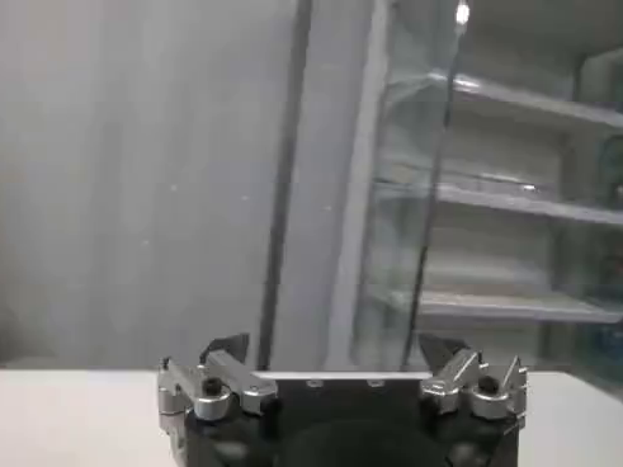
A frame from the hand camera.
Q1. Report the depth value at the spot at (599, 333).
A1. About 5.4 ft

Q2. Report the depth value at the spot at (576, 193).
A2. About 6.1 ft

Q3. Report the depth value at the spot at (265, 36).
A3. About 5.7 ft

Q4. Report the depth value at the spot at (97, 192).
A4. About 5.3 ft

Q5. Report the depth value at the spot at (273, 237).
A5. About 6.0 ft

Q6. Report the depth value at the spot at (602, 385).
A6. About 5.2 ft

